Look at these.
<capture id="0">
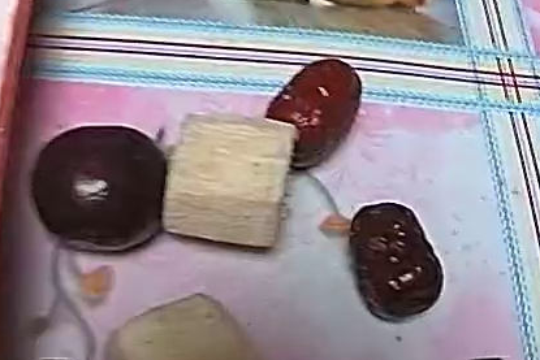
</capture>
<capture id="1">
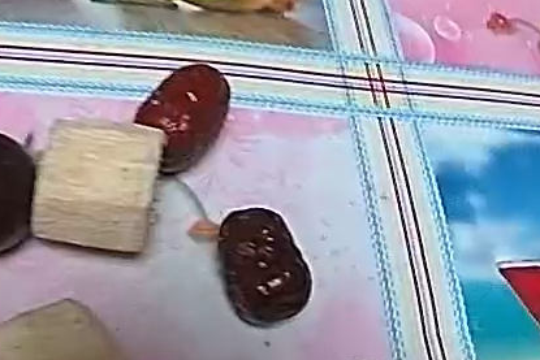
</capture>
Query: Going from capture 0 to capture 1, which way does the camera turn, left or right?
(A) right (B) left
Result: A
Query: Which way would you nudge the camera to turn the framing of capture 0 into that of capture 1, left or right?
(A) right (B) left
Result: A
